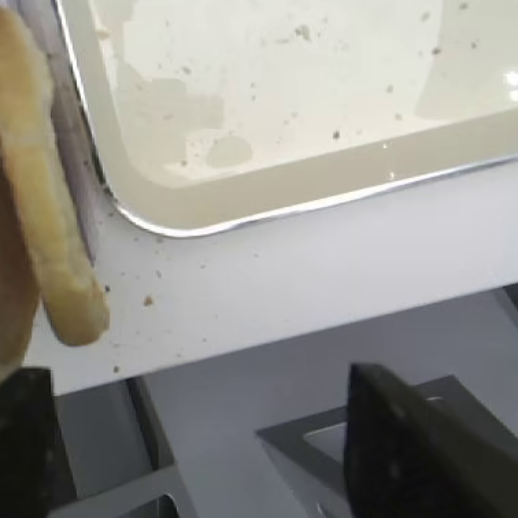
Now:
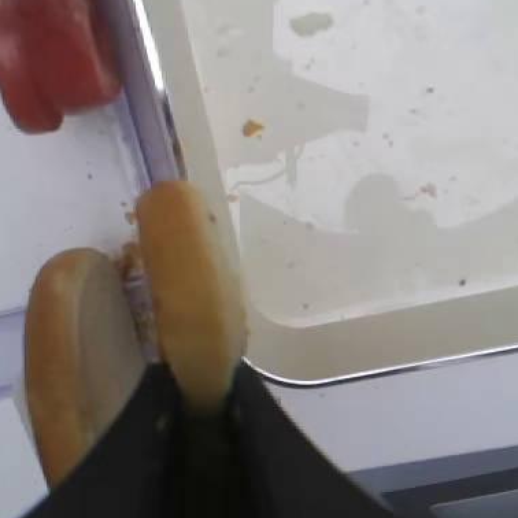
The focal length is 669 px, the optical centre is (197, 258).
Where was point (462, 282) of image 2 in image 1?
[336, 135]
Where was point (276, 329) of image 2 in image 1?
[153, 188]
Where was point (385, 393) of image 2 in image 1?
[264, 262]
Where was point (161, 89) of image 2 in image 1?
out of view
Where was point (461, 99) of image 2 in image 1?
out of view
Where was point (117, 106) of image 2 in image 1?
out of view
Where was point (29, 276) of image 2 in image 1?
out of view
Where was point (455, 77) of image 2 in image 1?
out of view
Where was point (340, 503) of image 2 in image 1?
on the gripper
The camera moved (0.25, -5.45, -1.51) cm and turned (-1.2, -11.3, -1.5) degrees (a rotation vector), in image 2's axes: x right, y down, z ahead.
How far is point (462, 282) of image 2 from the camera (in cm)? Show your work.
In image 1: (336, 135)
Lens distortion: small
With the camera's turn undone = (336, 135) rotated by (1.2, 11.3, 1.5) degrees = (486, 118)
Disparity in y = 118 - 282 = -164 px
Pixels from centre = 118 - 258 = -140 px
Depth = (focal length · move down - pixels from centre · move ahead) / disparity = (669 · (-5.45) - (-140) · (-1.51)) / (-164) = (-3646.05 - 211.4) / (-164) = -3857.45 / (-164) = 23.5 cm
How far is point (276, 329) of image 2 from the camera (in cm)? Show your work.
In image 1: (153, 188)
Lens distortion: small
With the camera's turn undone = (153, 188) rotated by (1.2, 11.3, 1.5) degrees = (288, 174)
Disparity in y = 174 - 329 = -155 px
Pixels from centre = 174 - 258 = -84 px
Depth = (focal length · move down - pixels from centre · move ahead) / disparity = (669 · (-5.45) - (-84) · (-1.51)) / (-155) = (-3646.05 - 126.84) / (-155) = -3772.89 / (-155) = 24.3 cm
